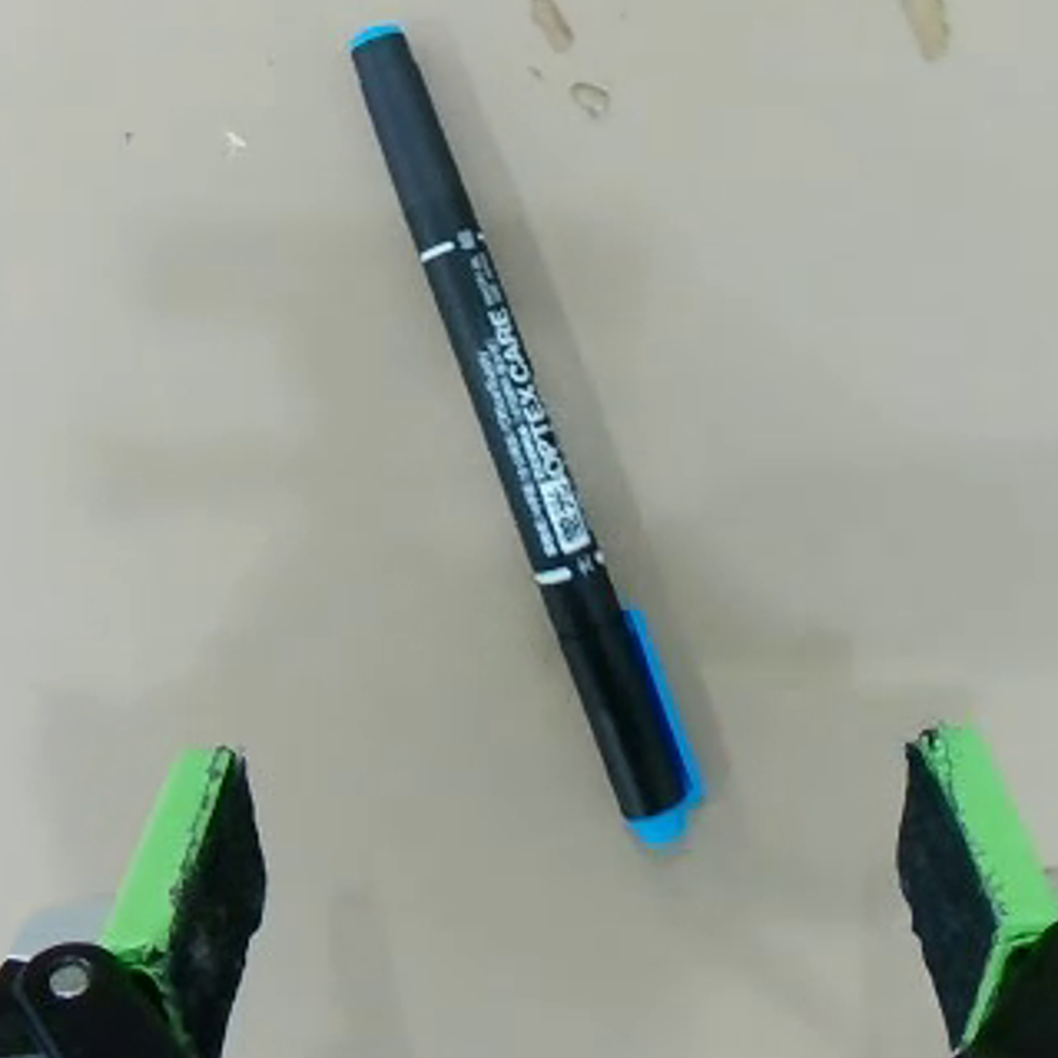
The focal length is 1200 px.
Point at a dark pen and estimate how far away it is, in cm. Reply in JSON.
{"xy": [618, 674], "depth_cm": 18.0}
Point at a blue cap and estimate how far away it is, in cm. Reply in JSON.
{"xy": [661, 830], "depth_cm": 18.3}
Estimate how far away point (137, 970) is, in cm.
9.6
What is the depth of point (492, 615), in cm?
19.0
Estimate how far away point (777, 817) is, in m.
0.188
